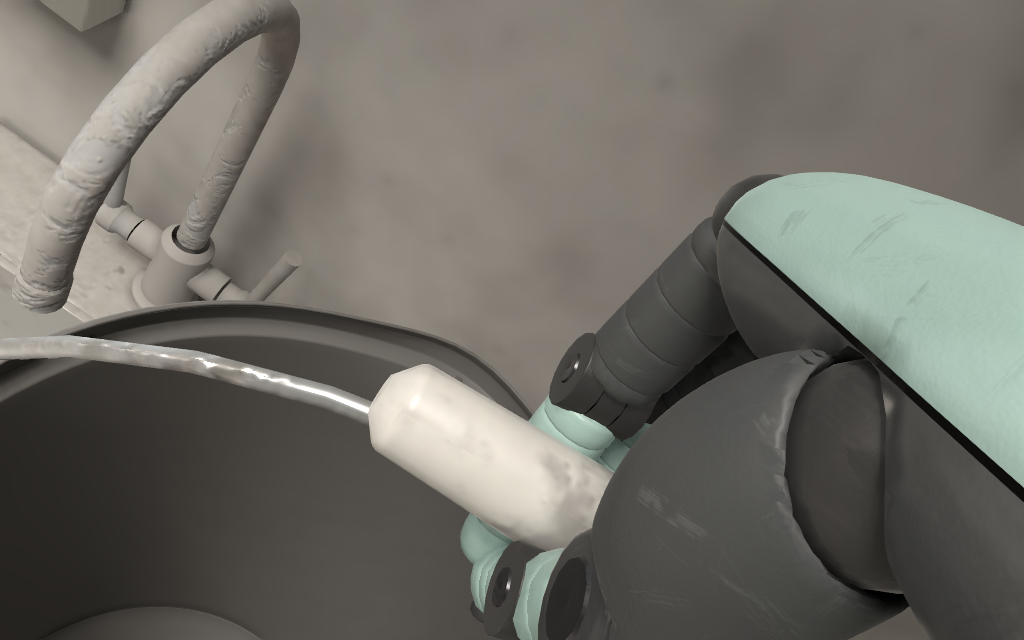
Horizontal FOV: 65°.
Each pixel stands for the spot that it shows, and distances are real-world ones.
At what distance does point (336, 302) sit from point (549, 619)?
2.052ft

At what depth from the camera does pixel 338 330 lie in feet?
1.039

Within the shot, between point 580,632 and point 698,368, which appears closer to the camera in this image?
point 580,632

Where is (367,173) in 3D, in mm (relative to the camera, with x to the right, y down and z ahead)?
(-111, -112, 615)

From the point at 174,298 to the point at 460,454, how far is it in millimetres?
595

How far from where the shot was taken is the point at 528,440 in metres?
0.141

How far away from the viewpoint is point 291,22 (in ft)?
1.459

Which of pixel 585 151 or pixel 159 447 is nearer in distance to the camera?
pixel 159 447

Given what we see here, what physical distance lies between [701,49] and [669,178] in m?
0.089

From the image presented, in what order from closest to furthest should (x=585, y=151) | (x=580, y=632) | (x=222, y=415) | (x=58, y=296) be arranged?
(x=580, y=632), (x=222, y=415), (x=58, y=296), (x=585, y=151)

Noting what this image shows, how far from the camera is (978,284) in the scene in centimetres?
7.0

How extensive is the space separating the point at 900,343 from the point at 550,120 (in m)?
0.489

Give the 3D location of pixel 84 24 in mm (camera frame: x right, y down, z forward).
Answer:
(-296, -205, 556)

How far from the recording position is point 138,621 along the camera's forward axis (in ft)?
1.476

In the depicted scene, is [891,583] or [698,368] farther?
[698,368]

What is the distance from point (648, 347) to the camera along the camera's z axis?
0.138 m

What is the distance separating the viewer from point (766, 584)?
7.7 centimetres

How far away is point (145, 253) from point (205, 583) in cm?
30.9

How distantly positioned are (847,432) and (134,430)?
301 millimetres

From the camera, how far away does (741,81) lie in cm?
48.6

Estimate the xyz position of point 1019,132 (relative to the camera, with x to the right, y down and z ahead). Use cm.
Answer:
(28.9, -10.7, 45.6)

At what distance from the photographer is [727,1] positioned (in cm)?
46.1

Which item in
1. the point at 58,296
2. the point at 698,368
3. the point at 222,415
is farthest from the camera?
the point at 58,296
